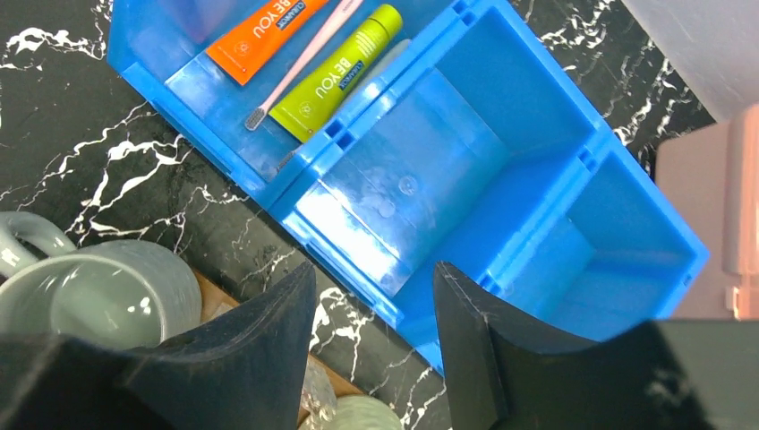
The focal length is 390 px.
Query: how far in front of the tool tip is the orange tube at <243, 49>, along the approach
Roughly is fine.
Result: 10 inches
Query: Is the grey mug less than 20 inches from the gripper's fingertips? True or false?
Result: true
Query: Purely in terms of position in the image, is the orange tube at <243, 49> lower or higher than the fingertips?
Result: higher
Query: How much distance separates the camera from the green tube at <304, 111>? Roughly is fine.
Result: 14 inches
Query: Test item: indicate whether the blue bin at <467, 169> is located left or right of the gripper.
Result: right
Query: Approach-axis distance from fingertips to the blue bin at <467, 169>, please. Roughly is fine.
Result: 8 inches
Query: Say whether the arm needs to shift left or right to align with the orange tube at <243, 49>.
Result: left
